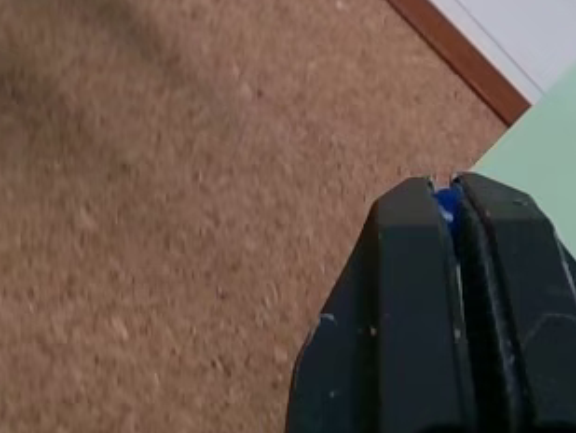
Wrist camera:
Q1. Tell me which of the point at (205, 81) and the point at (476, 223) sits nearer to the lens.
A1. The point at (476, 223)

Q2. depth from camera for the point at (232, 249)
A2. Around 17.8 centimeters

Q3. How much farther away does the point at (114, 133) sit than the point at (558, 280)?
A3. Around 11.1 centimeters

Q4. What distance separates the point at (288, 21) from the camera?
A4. Around 22.4 centimeters

